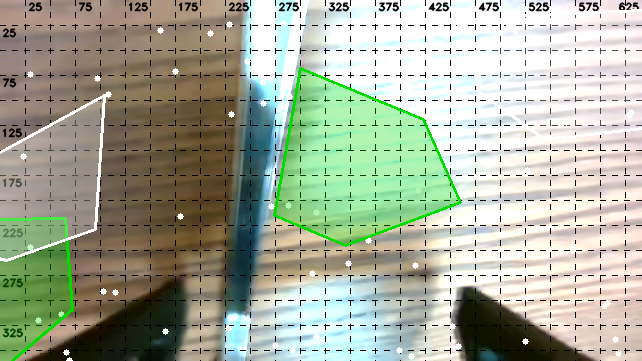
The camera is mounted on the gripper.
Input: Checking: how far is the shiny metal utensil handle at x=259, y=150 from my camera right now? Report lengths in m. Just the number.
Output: 0.092
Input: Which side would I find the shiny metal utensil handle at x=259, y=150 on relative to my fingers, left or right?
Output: left
